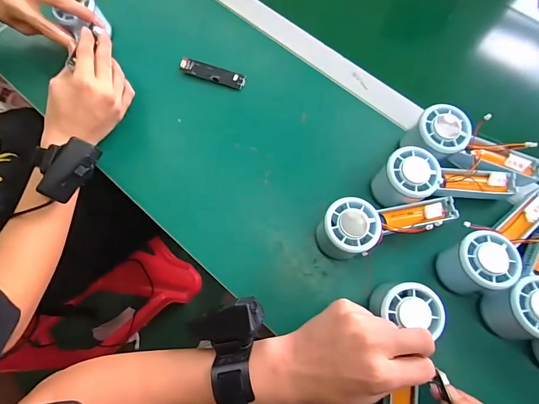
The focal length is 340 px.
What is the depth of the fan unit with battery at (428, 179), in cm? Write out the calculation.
Opposite edges: (370, 184), (512, 174)
Real size: about 16.1 cm
Apparent size = sqrt((512 - 370)^2 + (184 - 174)^2) = 142 px
Depth = focal length * real size / apparent size = 340 * 16.1 / 142 = 38.5 cm
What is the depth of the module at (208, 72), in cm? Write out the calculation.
Opposite edges: (179, 64), (245, 84)
Real size: about 9.4 cm
Apparent size = sqrt((245 - 179)^2 + (84 - 64)^2) = 69 px
Depth = focal length * real size / apparent size = 340 * 9.4 / 69 = 46.3 cm
